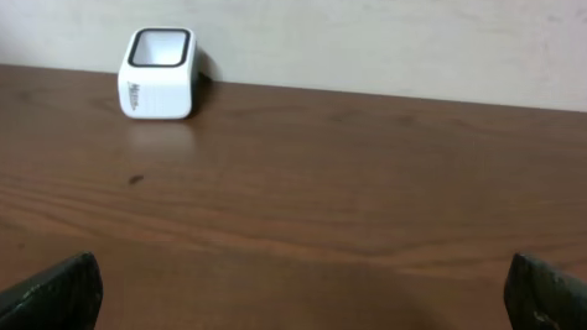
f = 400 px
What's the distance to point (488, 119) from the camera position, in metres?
0.552

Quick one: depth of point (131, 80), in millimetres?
486

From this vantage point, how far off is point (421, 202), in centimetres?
39.4

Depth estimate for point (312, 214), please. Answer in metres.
0.375

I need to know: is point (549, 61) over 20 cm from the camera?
yes

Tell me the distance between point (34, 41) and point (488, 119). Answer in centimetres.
70.5

